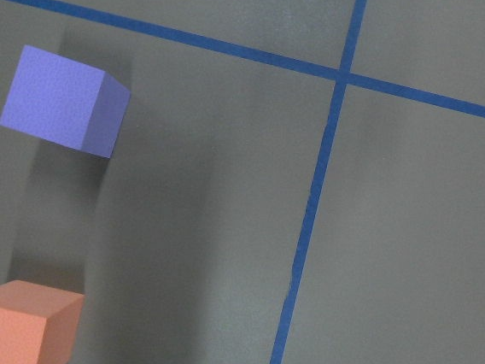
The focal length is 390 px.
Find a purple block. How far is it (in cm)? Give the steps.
Position in the image: (65, 102)
Edge pixels: (53, 141), (80, 62)
Apparent size = √((80 - 53)² + (141 - 62)²) = 83 px
Real size ≈ 6.0 cm
Depth = focal length × real size / apparent size = 390 × 6.0 / 83 = 28.2 cm
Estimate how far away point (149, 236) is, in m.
0.35
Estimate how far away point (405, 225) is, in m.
0.36
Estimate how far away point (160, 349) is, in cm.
34.9
